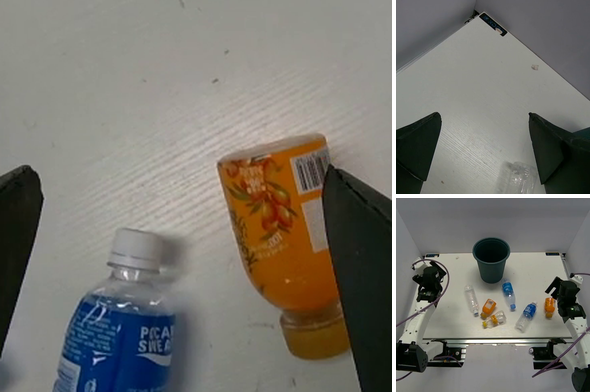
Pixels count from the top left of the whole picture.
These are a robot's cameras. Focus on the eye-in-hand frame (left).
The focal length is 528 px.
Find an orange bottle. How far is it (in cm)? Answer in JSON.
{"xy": [282, 227], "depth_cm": 26.6}
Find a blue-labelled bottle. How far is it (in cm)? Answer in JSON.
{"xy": [115, 358], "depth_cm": 28.0}
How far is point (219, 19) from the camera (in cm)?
37.2
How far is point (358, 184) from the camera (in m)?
0.127
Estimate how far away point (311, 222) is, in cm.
26.5
